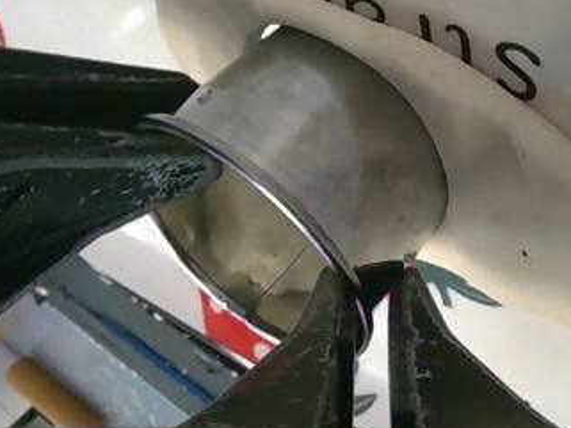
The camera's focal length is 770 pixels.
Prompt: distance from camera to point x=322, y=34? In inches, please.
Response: Around 5.2 inches.

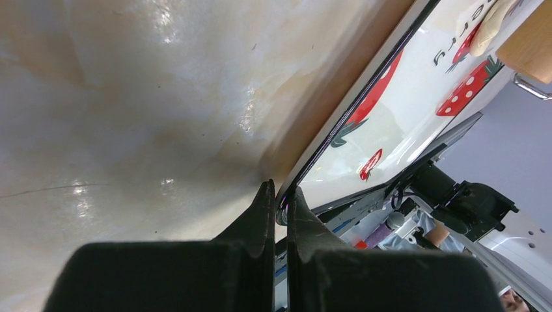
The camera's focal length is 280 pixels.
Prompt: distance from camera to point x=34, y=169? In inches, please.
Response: Around 2.6 inches.

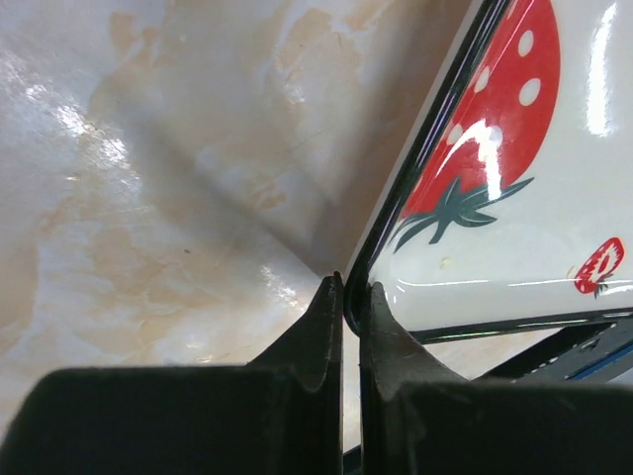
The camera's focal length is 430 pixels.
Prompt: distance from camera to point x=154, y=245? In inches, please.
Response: Around 4.8 inches.

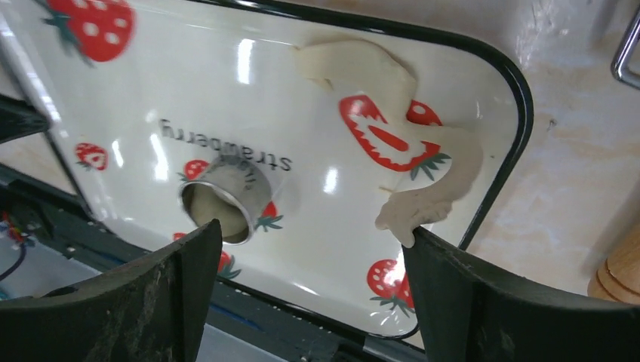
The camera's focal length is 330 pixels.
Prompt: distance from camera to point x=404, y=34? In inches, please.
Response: Around 5.9 inches.

